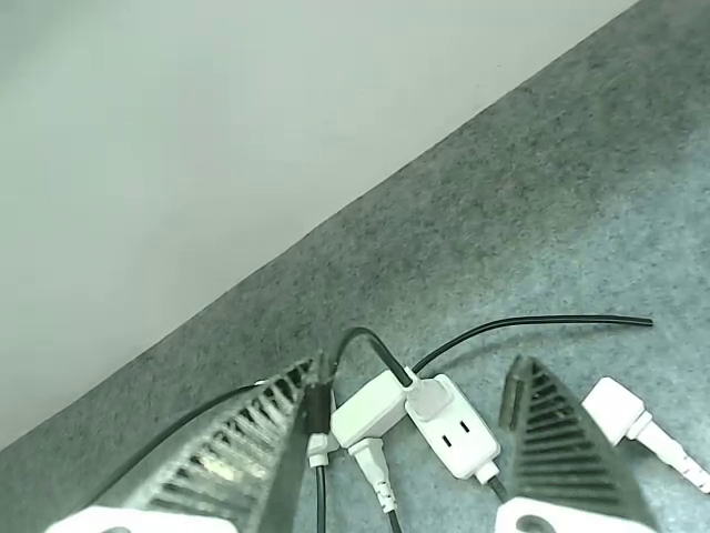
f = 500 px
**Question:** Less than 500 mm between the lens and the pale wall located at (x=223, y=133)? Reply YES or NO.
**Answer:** YES

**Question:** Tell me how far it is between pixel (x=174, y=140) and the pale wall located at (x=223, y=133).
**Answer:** 27 mm

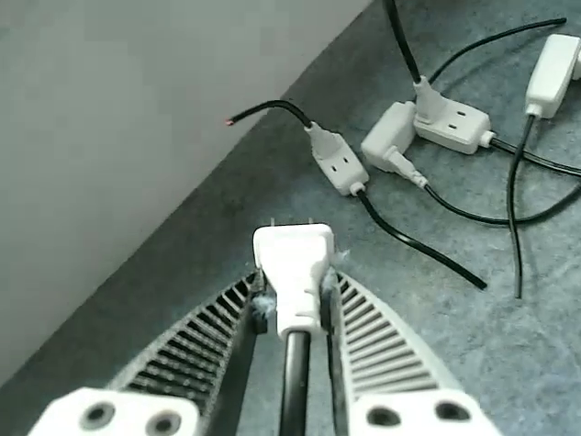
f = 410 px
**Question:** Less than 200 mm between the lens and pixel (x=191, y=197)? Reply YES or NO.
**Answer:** NO

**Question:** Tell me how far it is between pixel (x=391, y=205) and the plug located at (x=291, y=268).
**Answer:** 219 mm

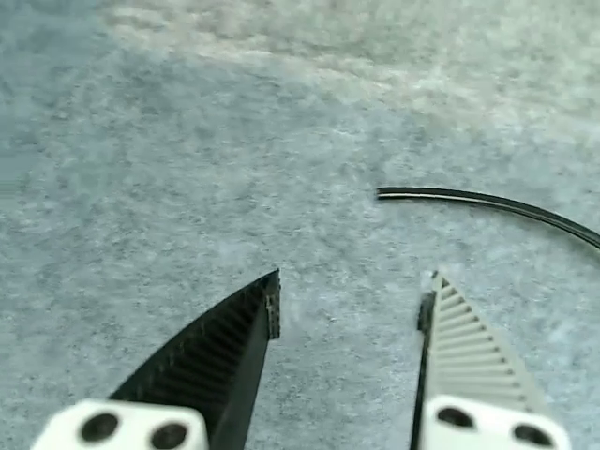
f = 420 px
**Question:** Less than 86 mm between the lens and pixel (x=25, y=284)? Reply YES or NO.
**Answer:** NO

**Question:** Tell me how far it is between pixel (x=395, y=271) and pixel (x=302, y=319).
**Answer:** 51 mm

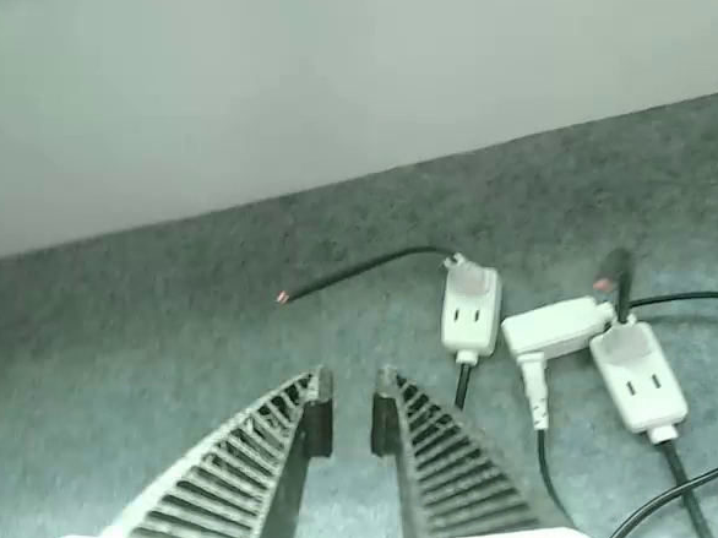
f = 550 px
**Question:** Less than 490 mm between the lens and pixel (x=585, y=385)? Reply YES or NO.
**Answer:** YES

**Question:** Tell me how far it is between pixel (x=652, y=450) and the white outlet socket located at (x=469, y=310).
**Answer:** 113 mm

